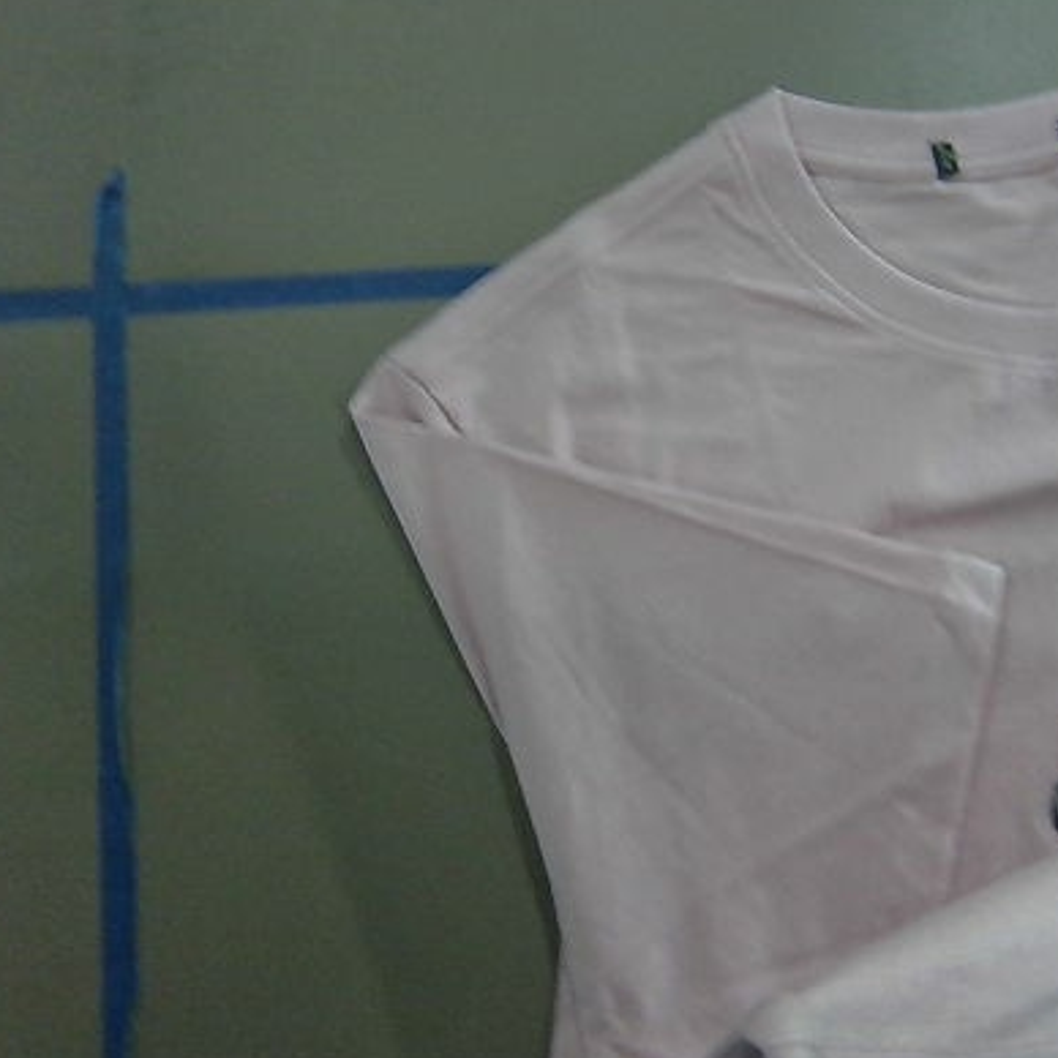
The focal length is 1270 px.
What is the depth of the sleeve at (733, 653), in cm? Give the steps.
Physical span ≈ 15.4 cm
Edge pixels: (506, 738), (981, 562)
Span in pixels = √((981 − 506)² + (738 − 562)²) = 507 px
Distance = focal length × physical span ÷ span in pixels = 1270 × 15.4 ÷ 507 = 38.6 cm
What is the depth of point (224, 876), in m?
0.36
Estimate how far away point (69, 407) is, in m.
0.38
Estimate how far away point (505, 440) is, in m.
0.39
